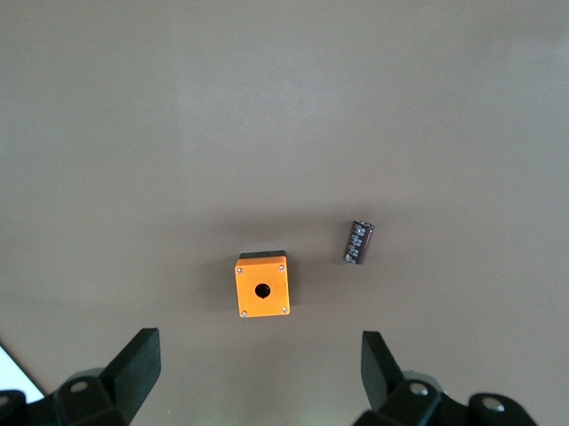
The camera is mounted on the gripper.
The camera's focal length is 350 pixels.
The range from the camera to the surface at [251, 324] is 561 mm.
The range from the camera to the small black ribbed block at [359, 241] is 510 mm.
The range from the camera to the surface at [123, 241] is 532 mm.
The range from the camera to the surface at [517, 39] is 481 mm.
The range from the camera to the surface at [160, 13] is 470 mm.
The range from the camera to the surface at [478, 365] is 579 mm.
